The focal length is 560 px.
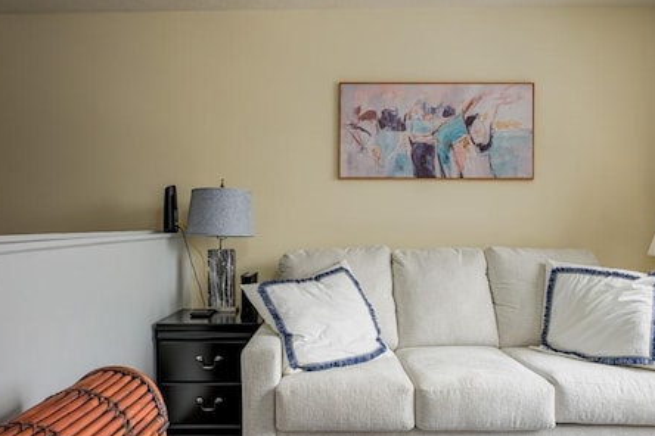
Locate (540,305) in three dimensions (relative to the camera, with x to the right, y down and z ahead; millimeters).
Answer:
(1146, 472, 3005)

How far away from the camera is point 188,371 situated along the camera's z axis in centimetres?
286

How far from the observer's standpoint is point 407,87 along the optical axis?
3.42m

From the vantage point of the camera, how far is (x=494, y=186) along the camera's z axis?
11.3 feet

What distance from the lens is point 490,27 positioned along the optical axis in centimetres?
344

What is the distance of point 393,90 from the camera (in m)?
3.42

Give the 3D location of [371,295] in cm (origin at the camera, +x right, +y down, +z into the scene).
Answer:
(24, 42, 304)

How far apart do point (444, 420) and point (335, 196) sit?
62.4 inches

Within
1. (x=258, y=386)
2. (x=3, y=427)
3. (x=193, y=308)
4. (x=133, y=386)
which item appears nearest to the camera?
(x=3, y=427)

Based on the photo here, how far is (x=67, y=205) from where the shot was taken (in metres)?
3.52

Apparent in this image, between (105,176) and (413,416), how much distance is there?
238 centimetres

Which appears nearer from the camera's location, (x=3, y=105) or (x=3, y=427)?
(x=3, y=427)

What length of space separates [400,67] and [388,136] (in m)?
0.44

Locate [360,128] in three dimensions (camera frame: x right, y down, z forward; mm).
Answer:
(204, -547, 3435)

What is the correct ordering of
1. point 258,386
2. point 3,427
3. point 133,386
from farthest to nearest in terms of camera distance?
point 258,386, point 133,386, point 3,427

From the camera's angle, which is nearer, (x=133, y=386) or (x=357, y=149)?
(x=133, y=386)

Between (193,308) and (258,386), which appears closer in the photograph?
(258,386)

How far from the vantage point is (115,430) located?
60.7 inches

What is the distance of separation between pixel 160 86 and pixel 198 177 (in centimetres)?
62

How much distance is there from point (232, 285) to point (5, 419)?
164 cm

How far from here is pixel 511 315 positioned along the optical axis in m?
3.01

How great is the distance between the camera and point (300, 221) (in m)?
3.47

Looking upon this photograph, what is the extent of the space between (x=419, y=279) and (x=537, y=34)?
1.71m
